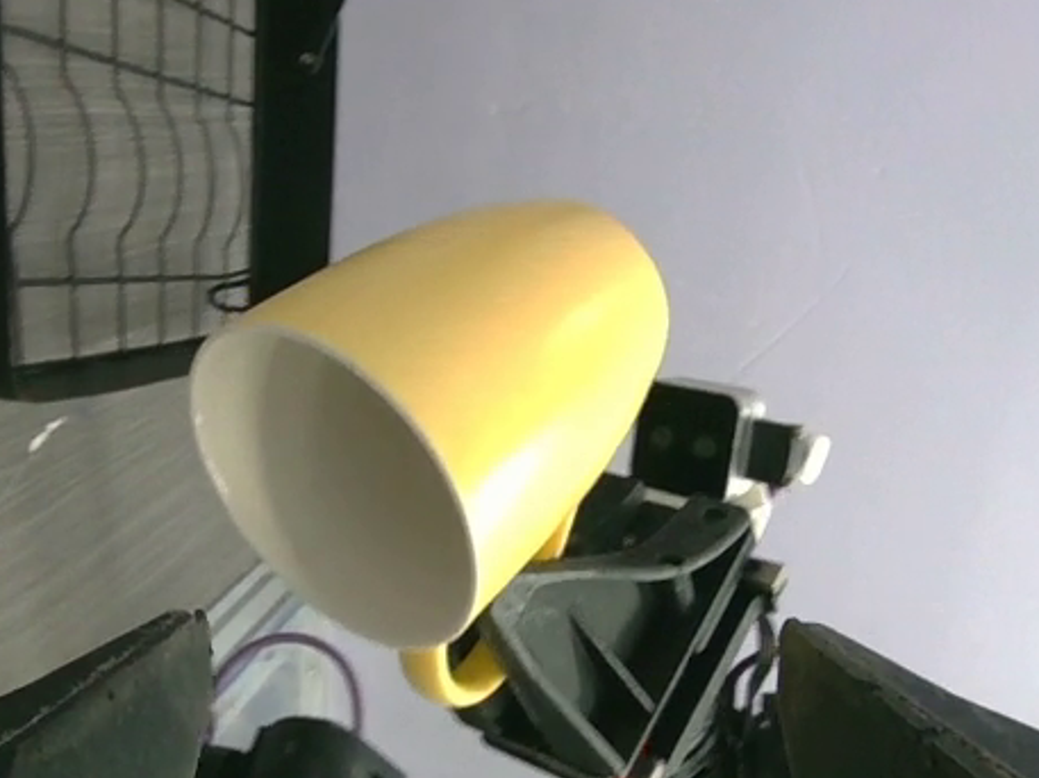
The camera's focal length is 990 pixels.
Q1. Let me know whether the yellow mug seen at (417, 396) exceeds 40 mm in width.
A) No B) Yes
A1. B

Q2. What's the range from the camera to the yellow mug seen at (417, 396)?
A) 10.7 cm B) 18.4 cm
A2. B

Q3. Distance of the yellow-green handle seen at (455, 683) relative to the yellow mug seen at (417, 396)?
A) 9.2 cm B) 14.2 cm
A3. A

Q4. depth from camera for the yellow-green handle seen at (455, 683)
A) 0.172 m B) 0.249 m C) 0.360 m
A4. B

